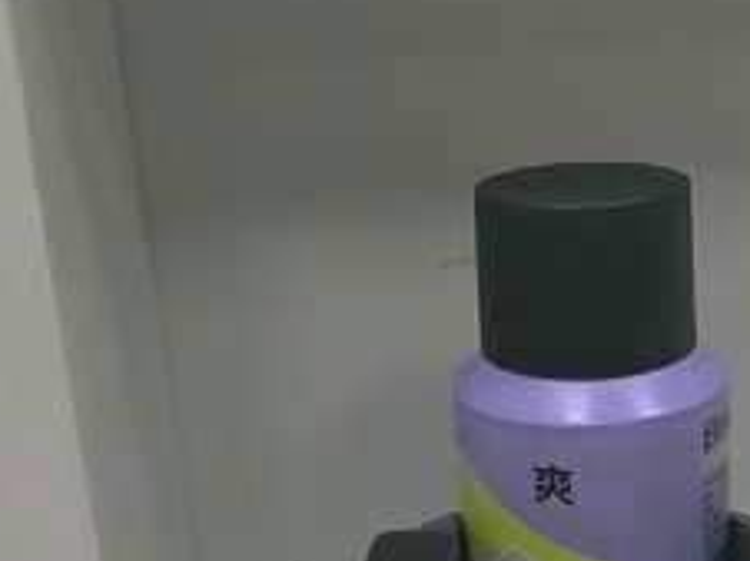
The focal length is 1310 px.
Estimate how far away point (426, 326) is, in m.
0.28
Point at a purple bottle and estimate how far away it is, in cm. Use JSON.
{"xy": [589, 409], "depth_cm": 19.5}
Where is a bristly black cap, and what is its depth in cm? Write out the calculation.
Position in the image: (582, 243)
Edges: (481, 274), (693, 267)
Size in the image = √((693 − 481)² + (274 − 267)²) = 212 px
Real size ≈ 3.3 cm
Depth = focal length × real size / size in the image = 1310 × 3.3 / 212 = 20.4 cm
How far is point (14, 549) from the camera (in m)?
0.17
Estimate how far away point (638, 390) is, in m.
0.20
